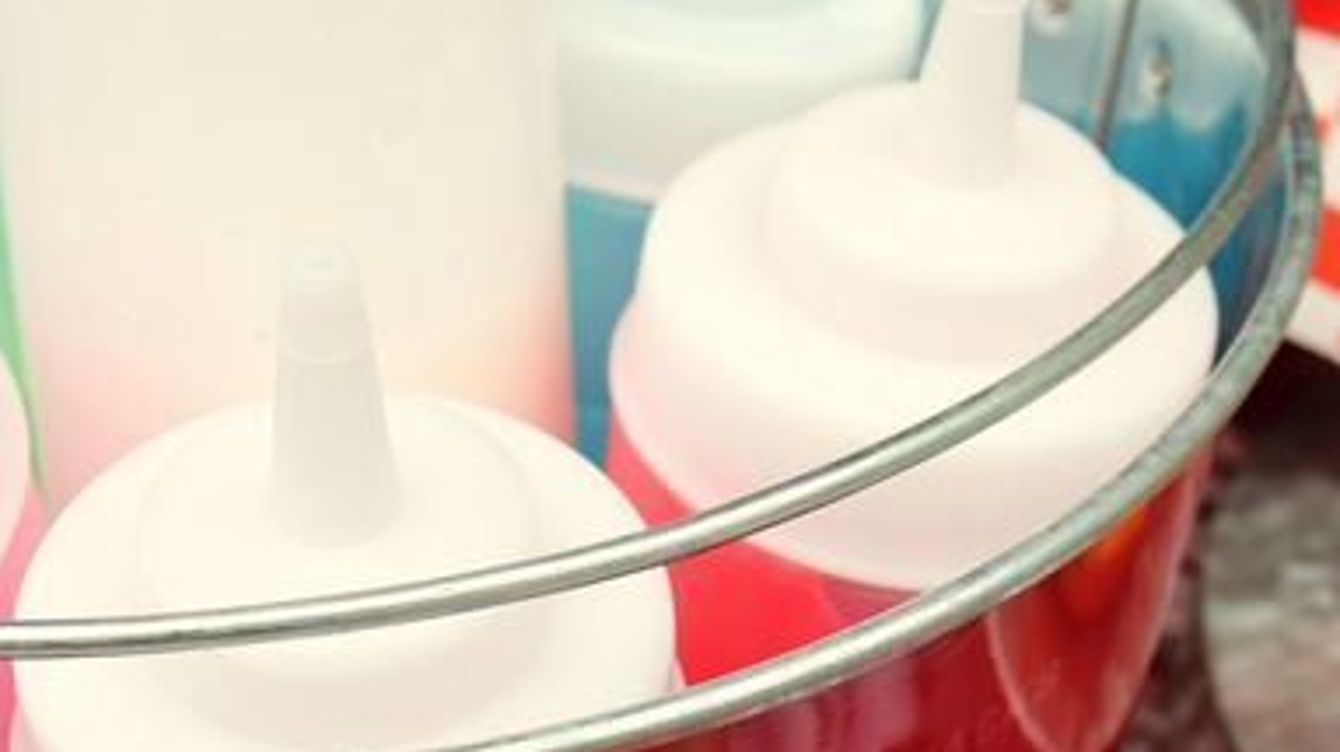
What's the depth of the white squeeze bottle cap at (900, 306) in this frame?
a. 19.1 cm
b. 37.8 cm
c. 74.7 cm
d. 9.7 cm
b

What would you say the width of the white squeeze bottle cap at (900, 306) is?
a. 5.7 cm
b. 3.7 cm
c. 8.7 cm
d. 13.3 cm
a

